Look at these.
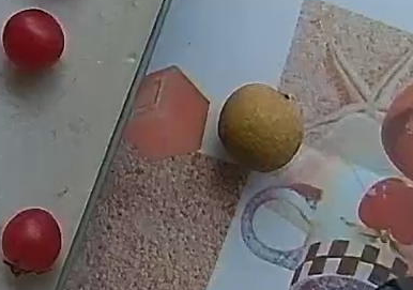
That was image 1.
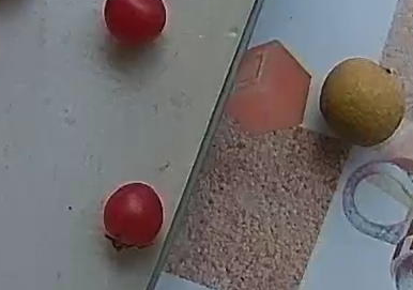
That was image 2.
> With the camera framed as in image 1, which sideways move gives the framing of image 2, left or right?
left
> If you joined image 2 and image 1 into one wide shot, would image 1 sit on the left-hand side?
no
